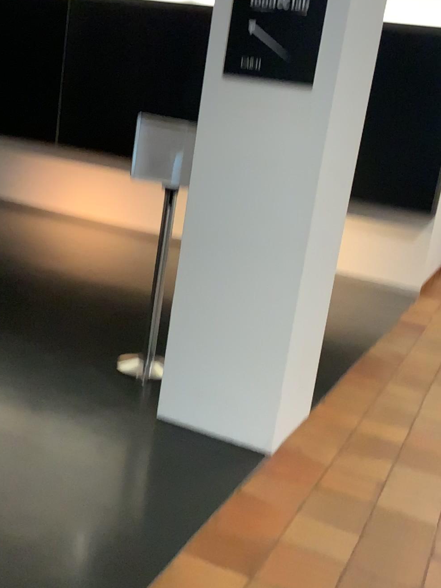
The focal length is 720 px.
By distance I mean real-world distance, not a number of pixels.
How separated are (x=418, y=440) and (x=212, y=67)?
6.43ft

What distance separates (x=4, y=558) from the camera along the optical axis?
212 cm

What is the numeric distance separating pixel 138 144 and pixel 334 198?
126cm

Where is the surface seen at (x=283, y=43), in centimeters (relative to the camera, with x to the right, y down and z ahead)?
(25, -101, 288)

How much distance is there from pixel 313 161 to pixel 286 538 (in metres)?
1.46

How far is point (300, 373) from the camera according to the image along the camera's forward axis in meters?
3.32

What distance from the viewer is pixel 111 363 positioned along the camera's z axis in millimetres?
3832

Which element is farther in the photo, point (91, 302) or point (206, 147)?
point (91, 302)

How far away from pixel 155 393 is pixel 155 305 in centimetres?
60

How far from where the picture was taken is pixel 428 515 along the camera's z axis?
2.72 m

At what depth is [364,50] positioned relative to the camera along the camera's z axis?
3.11 metres

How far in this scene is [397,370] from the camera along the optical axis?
4.37 m

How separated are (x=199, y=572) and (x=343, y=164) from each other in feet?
5.95

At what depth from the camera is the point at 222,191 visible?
3.10 meters

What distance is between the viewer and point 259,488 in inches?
108

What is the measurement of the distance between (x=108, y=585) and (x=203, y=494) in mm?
632

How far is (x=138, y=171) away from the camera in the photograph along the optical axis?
3.87 metres

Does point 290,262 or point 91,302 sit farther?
point 91,302

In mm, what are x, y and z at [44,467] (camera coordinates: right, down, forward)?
(-648, 640, 2669)

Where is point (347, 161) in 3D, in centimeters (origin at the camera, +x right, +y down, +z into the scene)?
(58, -60, 323)
